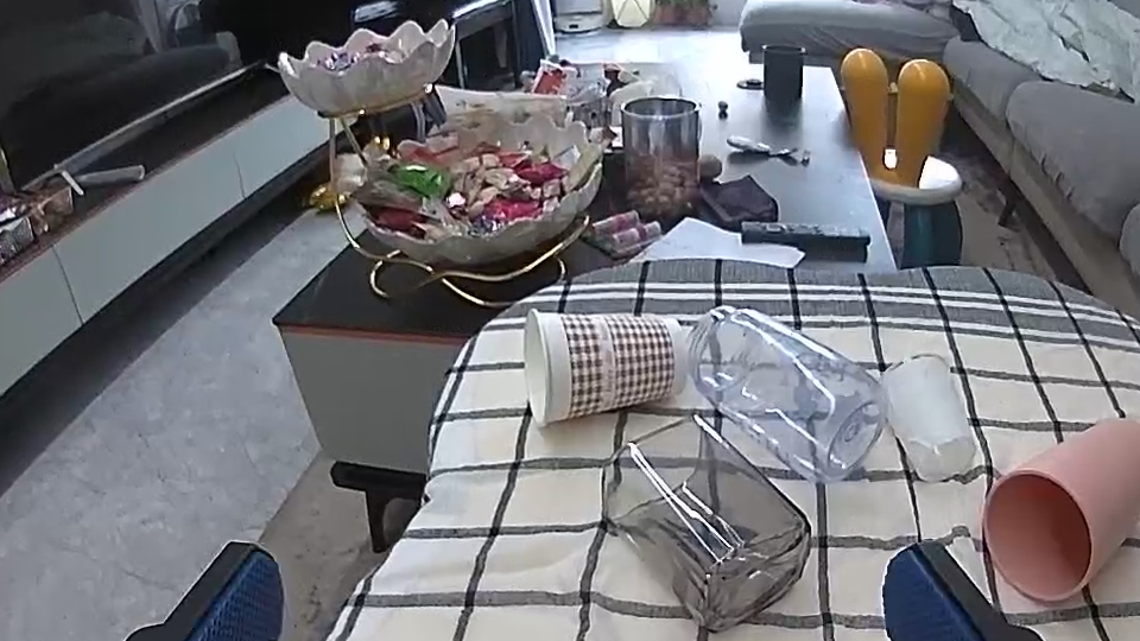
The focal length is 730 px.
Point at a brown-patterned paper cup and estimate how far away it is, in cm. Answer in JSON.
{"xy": [588, 363], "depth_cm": 42.7}
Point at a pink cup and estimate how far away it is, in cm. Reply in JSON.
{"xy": [1056, 519], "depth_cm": 32.9}
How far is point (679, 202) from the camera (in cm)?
90.1
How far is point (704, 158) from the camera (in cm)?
99.5
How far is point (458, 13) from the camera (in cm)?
254.5
